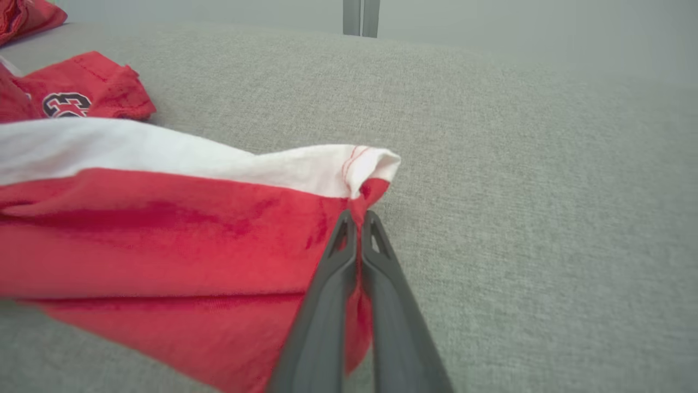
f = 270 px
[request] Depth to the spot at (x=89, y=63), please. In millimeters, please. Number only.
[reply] 203
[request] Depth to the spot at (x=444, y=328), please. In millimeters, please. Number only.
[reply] 106
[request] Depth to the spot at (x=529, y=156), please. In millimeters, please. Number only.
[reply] 166
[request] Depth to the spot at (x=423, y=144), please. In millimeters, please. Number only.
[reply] 170
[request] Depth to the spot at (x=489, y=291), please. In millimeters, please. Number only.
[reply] 114
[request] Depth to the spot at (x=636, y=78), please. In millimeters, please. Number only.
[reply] 270
